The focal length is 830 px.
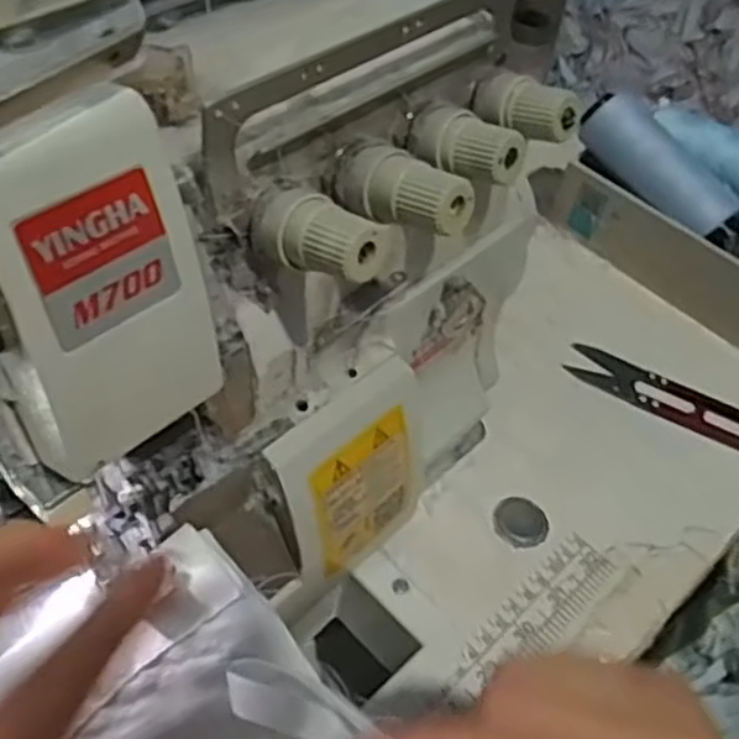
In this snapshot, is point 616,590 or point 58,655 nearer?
point 58,655

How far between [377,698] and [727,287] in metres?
0.306

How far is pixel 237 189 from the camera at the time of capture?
0.230 m

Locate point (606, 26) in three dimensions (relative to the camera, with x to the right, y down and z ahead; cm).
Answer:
(57.9, -84.0, 202.7)

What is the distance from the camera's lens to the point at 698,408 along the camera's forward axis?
0.465 metres

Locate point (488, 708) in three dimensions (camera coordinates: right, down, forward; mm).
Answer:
(30, 87, 218)

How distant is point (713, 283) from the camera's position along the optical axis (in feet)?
1.614

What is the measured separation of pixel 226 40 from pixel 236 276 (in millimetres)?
88

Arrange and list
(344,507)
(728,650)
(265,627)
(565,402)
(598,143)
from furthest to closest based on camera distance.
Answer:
(728,650), (598,143), (565,402), (344,507), (265,627)

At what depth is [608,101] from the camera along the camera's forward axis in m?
0.500

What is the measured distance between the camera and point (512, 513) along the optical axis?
0.411 metres

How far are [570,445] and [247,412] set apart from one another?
0.235m

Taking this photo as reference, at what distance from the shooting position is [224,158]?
222mm

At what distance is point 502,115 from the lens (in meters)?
0.276

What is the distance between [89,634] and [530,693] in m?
0.116

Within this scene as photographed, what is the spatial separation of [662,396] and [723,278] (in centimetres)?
8.1

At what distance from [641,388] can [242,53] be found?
305 millimetres

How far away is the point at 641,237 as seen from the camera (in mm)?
511

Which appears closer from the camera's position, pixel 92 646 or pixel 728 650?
pixel 92 646

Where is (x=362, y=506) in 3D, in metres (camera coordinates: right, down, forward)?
(-0.003, 0.054, 0.332)

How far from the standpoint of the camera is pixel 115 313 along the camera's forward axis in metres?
0.188

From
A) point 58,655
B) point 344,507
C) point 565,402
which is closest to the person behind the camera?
point 58,655

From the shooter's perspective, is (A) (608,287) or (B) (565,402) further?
(A) (608,287)
